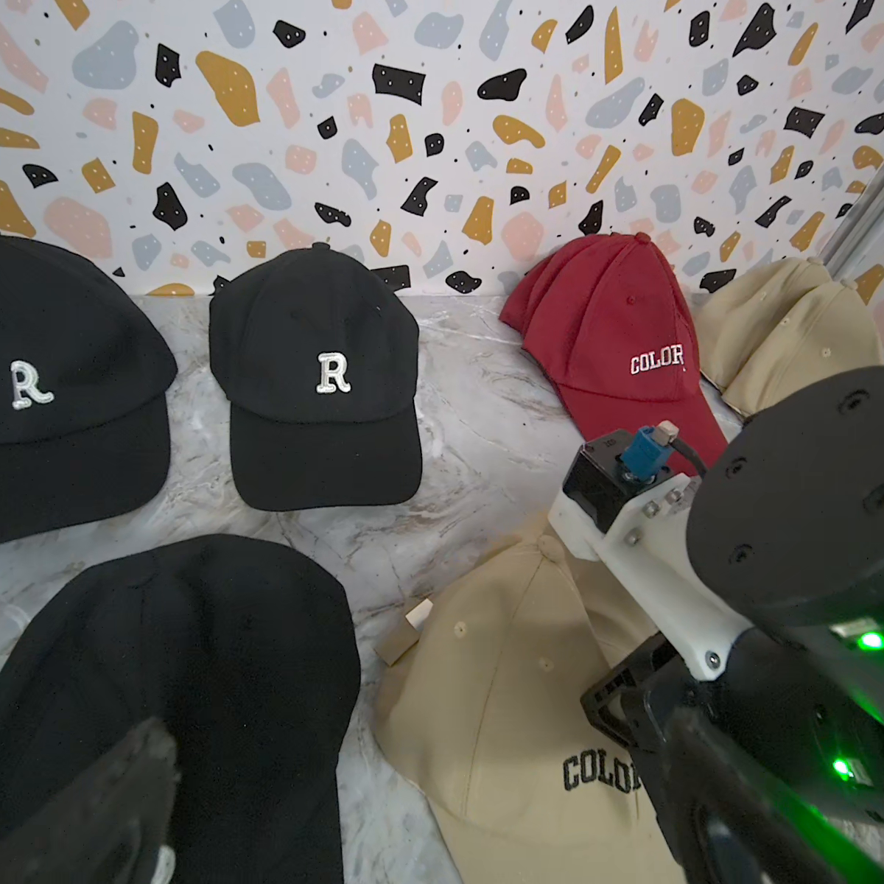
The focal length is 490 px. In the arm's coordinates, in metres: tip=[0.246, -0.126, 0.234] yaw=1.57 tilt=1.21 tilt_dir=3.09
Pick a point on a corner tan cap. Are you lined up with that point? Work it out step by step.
Corner tan cap: pixel (534, 790)
Where the gripper would land if it went straight down: (353, 866)
Error right in the image ≈ 0.082 m
Error up in the image ≈ 0.023 m
Image right, in the arm's axes = (cos(yaw), sin(yaw)) = (cos(1.57), sin(1.57)) = (0.001, 1.000)
Image up, in the arm's axes = (-sin(yaw), cos(yaw)) = (-1.000, 0.001)
Move = error right · image right + error up · image up = 0.082 · (0.001, 1.000) + 0.023 · (-1.000, 0.001) = (-0.023, 0.082) m
Target = tip + move = (0.246, -0.126) + (-0.023, 0.082) = (0.223, -0.044) m
Length of the move = √((-0.023)² + 0.082²) = 0.085 m
Lined up (within 0.02 m)? 0.085 ≥ 0.02, so no
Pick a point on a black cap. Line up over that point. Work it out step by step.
Black cap: pixel (28, 363)
Where the gripper would land if it went straight down: (353, 866)
Error right in the image ≈ -0.256 m
Error up in the image ≈ 0.258 m
Image right, in the arm's axes = (cos(yaw), sin(yaw)) = (cos(1.57), sin(1.57)) = (0.001, 1.000)
Image up, in the arm's axes = (-sin(yaw), cos(yaw)) = (-1.000, 0.001)
Move = error right · image right + error up · image up = -0.256 · (0.001, 1.000) + 0.258 · (-1.000, 0.001) = (-0.258, -0.256) m
Target = tip + move = (0.246, -0.126) + (-0.258, -0.256) = (-0.012, -0.382) m
Length of the move = √((-0.258)² + (-0.256)²) = 0.363 m
Already lined up (within 0.02 m)? 0.363 ≥ 0.02, so no
